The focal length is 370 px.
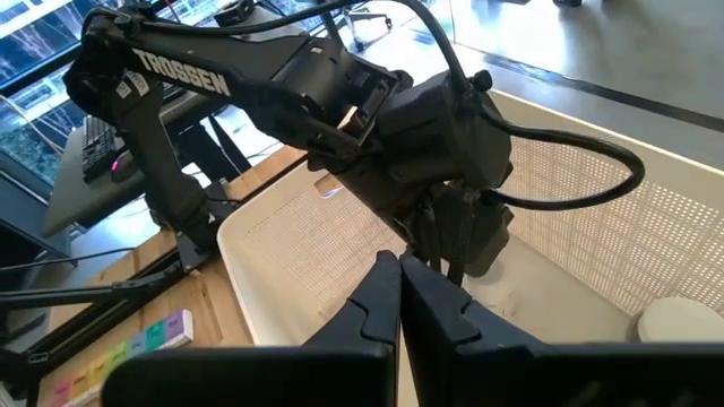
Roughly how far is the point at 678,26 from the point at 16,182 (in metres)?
4.336

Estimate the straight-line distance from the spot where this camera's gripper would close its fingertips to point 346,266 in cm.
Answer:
35.4

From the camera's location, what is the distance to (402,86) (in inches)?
10.24

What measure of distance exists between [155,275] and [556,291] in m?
0.649

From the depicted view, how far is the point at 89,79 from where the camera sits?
13.62 inches

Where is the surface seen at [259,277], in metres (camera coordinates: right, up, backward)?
(-0.112, -0.073, -0.373)

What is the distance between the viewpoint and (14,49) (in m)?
2.816

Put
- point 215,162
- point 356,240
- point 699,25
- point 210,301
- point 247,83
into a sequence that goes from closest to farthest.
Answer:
point 247,83
point 356,240
point 210,301
point 215,162
point 699,25

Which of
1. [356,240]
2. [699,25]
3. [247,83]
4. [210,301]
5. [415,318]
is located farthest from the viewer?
[699,25]

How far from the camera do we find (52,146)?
123.66 inches

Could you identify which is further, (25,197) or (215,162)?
(25,197)

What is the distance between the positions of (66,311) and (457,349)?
912mm

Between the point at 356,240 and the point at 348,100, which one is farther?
the point at 356,240

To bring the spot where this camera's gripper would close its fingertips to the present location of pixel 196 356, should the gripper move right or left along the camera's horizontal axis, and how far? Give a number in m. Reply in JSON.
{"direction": "left", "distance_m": 0.027}

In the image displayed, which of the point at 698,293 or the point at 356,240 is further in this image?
the point at 356,240

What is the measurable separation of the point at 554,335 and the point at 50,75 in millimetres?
3970

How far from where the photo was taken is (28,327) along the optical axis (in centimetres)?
218.7

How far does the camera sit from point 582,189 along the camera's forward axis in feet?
1.068

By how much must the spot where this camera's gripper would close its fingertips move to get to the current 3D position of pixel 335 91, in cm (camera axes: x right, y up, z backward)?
(-3.3, 9.4, -13.2)

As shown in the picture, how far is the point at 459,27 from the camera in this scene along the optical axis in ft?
9.028

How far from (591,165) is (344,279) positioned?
0.977ft

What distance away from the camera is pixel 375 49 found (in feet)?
10.031

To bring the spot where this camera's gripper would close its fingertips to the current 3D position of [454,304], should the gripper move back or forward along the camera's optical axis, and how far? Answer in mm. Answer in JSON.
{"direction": "back", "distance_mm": 36}

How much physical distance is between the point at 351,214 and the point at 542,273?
0.239m

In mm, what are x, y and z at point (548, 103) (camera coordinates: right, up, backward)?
(911, 523, -1867)

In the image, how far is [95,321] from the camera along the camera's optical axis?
657 millimetres

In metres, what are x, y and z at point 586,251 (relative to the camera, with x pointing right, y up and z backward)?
(0.223, -0.047, -0.375)
